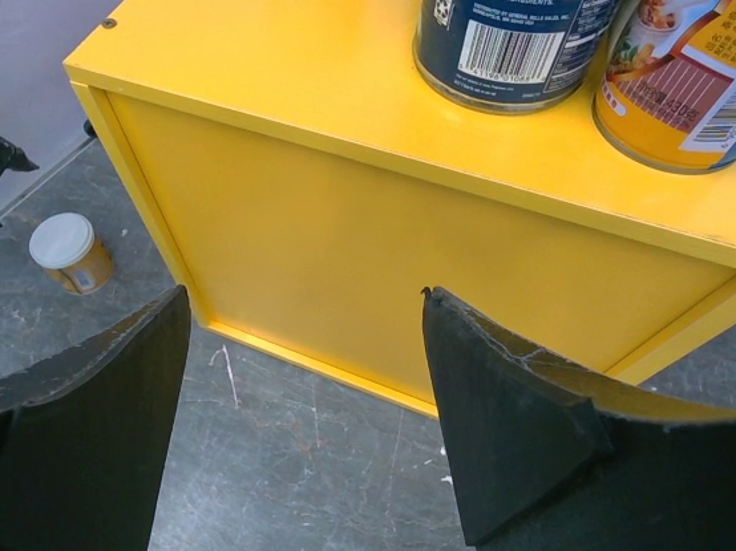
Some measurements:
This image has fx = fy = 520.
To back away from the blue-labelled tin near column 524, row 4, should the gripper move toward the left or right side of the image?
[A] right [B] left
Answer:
B
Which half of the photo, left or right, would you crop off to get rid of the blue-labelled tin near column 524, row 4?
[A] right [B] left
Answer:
A
